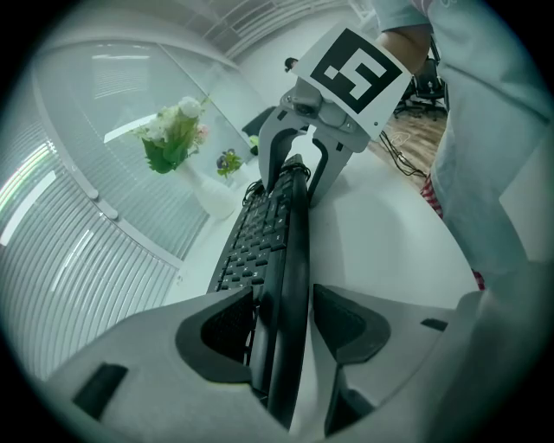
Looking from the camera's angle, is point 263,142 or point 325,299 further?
point 263,142

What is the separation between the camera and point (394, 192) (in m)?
0.125

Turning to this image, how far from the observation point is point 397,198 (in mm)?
118

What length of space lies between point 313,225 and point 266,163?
0.102 metres

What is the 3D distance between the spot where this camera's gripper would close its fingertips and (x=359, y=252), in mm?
71

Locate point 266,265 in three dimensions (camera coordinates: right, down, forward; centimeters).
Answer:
(-1.2, 3.7, 10.6)

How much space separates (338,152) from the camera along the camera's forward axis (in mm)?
126

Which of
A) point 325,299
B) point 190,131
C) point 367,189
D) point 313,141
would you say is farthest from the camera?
point 190,131

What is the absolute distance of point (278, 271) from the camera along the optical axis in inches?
3.77

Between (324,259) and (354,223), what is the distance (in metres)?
0.052

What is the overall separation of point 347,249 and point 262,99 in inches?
132.47

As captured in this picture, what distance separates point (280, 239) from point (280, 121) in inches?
4.99

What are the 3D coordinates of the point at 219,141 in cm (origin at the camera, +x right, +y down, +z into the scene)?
(-44.1, -57.5, 80.7)

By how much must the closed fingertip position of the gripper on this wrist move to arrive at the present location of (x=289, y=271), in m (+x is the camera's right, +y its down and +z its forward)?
(-0.001, -0.015, -0.015)

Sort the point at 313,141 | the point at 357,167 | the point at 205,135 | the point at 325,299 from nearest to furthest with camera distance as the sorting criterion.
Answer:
1. the point at 325,299
2. the point at 313,141
3. the point at 357,167
4. the point at 205,135

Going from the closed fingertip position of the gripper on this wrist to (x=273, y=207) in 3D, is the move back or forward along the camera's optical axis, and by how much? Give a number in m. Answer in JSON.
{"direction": "forward", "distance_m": 0.026}

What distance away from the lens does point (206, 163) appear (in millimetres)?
674

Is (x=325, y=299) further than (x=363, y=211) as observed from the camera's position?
No

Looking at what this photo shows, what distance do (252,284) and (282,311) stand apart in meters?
0.037

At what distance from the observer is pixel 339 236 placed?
5.32 inches

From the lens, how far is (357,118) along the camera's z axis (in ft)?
0.268

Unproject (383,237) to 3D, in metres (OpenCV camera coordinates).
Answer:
(0.098, 0.016, 0.106)

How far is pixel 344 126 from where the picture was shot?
0.340 feet

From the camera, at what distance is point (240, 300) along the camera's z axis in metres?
0.068

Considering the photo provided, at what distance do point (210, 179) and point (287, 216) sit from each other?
335 mm

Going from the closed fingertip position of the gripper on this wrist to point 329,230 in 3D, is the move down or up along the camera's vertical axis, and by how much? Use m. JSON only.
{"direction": "up", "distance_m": 0.042}

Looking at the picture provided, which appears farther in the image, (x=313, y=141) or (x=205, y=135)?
(x=205, y=135)
